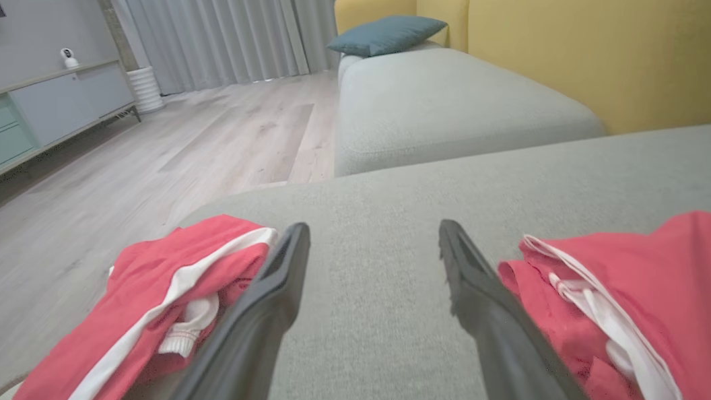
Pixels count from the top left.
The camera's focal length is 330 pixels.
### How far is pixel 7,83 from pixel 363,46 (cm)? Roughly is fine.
223 centimetres

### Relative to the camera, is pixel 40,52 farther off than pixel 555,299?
yes

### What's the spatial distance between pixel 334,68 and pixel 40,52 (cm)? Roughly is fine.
242 centimetres

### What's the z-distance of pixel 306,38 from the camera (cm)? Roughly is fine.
354 centimetres

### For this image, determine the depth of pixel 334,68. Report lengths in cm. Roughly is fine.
365 centimetres

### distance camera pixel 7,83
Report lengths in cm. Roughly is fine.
202 centimetres

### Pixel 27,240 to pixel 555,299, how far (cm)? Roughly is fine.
179 centimetres

